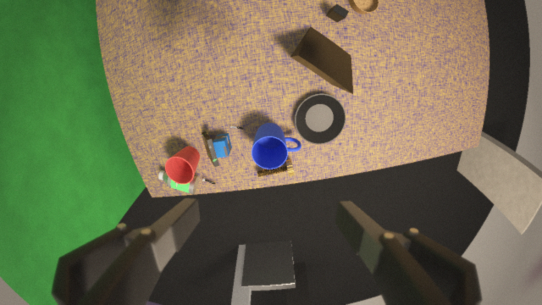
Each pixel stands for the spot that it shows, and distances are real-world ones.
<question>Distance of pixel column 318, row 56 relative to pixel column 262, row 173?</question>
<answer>351 millimetres.</answer>
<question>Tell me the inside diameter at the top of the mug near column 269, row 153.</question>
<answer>80 millimetres.</answer>
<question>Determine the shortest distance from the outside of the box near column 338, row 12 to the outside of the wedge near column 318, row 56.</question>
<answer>48 millimetres.</answer>
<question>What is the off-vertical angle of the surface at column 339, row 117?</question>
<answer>59°.</answer>
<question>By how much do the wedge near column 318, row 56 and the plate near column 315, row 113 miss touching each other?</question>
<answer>26 millimetres.</answer>
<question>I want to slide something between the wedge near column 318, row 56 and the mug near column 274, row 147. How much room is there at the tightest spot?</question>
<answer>166 millimetres.</answer>
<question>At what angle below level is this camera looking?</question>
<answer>64°.</answer>
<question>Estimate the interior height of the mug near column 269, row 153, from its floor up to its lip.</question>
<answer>102 millimetres.</answer>
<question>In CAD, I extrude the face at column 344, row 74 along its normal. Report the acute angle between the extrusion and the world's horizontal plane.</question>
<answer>33°.</answer>
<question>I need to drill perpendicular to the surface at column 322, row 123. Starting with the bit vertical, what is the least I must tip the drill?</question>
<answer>0°.</answer>
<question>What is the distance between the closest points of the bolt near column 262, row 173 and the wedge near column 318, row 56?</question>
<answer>234 millimetres.</answer>
